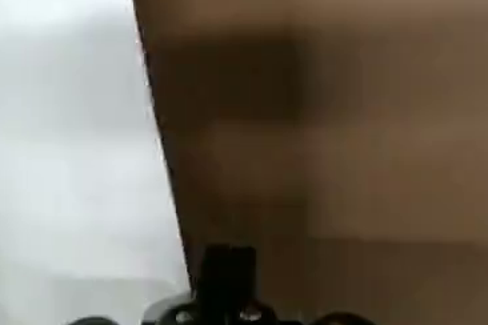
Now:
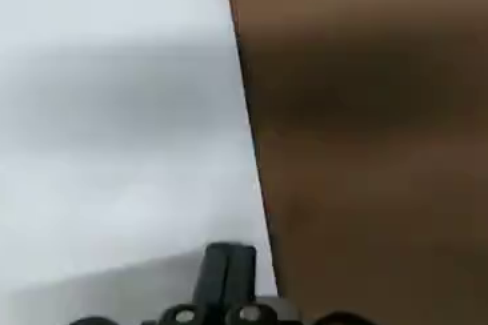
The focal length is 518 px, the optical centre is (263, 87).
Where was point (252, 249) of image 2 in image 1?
on the gripper
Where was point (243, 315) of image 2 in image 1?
on the gripper
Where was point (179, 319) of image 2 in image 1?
on the gripper
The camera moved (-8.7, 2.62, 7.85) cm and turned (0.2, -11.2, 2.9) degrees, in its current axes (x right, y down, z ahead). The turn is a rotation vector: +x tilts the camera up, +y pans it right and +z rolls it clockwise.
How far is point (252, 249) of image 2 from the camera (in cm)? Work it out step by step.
Same point in image 1: it moves with the camera, so can't triangulate
Depth by eye ~ 14.6 cm
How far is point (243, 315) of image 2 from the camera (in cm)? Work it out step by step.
Same point in image 1: it moves with the camera, so can't triangulate
Depth by eye ~ 10.8 cm
